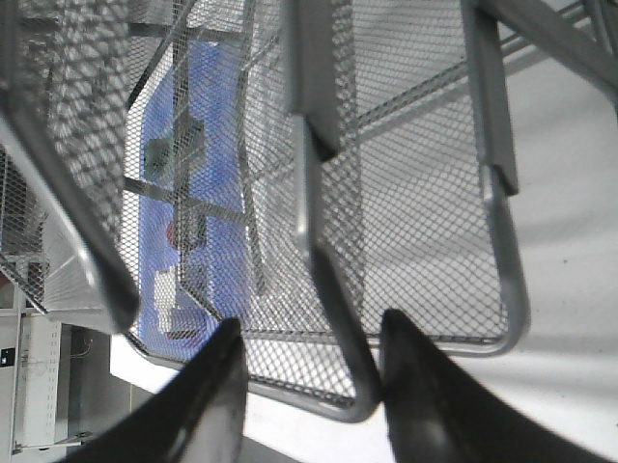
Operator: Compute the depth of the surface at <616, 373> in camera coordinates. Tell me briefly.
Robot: Roughly 0.165 meters from the viewpoint.
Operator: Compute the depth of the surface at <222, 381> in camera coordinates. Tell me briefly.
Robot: Roughly 0.088 meters from the viewpoint.
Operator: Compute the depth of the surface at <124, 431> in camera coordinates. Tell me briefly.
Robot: Roughly 0.069 meters from the viewpoint.
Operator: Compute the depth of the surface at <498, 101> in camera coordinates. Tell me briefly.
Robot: Roughly 0.129 meters from the viewpoint.
